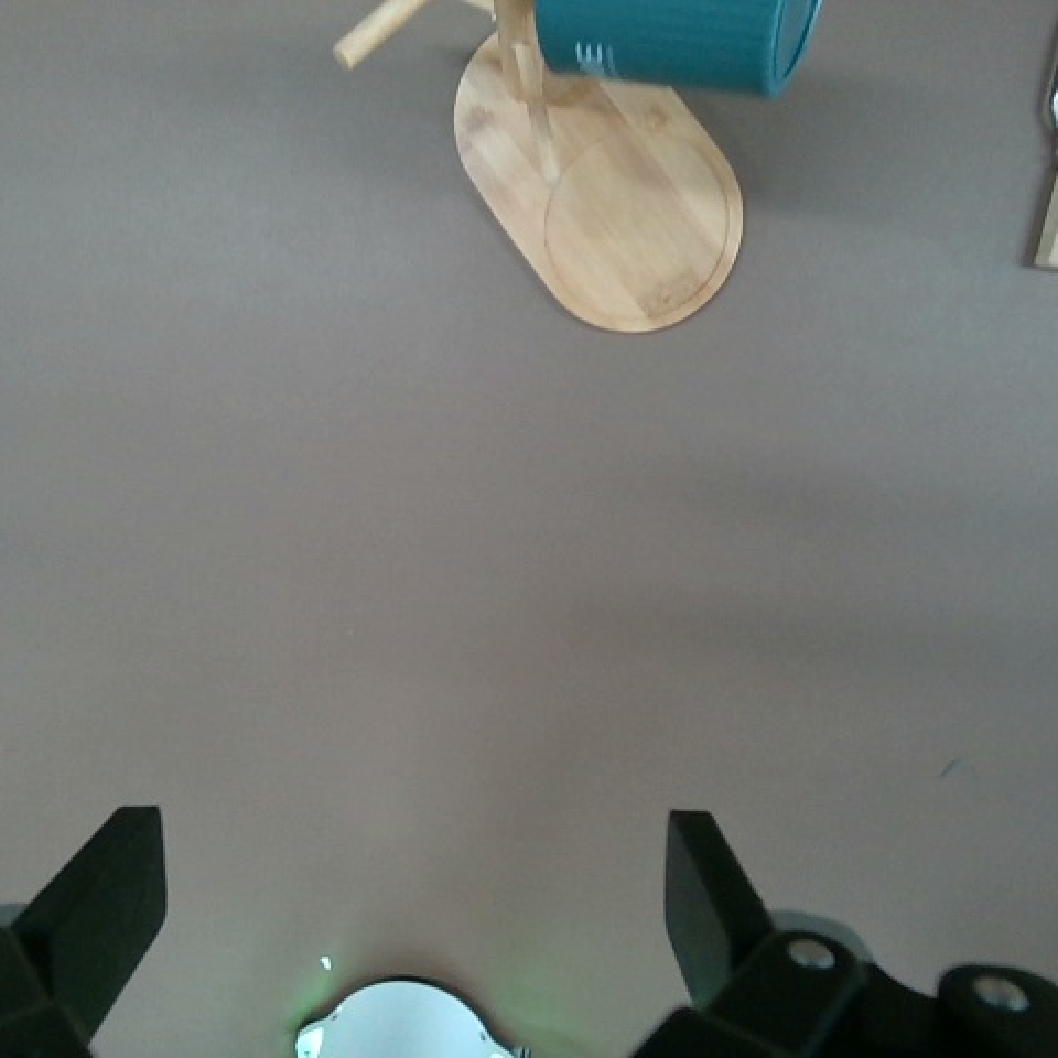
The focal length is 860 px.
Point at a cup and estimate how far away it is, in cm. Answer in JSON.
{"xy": [682, 40], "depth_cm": 32.3}
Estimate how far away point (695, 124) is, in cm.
54.2
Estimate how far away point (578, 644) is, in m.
0.63
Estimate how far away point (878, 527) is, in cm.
60.0
